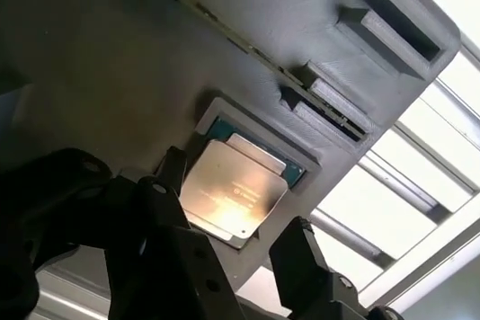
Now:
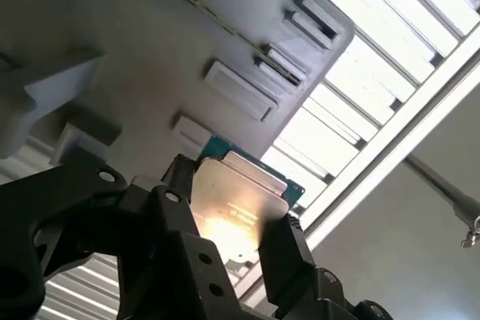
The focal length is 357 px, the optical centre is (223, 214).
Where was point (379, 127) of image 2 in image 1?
[475, 191]
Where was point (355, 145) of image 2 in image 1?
[428, 213]
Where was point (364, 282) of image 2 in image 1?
hidden
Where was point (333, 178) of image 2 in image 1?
[392, 261]
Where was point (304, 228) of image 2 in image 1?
out of view
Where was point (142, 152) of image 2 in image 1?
hidden
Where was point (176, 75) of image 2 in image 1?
[150, 118]
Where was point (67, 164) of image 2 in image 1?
on the gripper
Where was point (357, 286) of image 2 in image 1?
hidden
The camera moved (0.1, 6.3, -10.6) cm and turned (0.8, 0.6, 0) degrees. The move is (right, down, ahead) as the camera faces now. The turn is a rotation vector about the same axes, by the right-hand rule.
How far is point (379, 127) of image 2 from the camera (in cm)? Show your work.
Same point in image 1: (475, 191)
Lens distortion: small
With the camera's turn undone = (475, 191) rotated by (-0.8, -0.6, 0) degrees = (469, 196)
Parallax in x = 469 - 379 = 90 px
Pixels from centre = 469 - 223 = 246 px
Depth = (focal length · move right - pixels from centre · move ahead) / parallax = (357 · 0.1 - 246 · (-10.6)) / 90 = (35.7 - (-2607.6)) / 90 = 2643.3 / 90 = 29.4 cm
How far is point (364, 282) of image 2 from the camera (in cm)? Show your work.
Same point in image 1: hidden, so can't triangulate
Estimated depth ≈ 149.9 cm
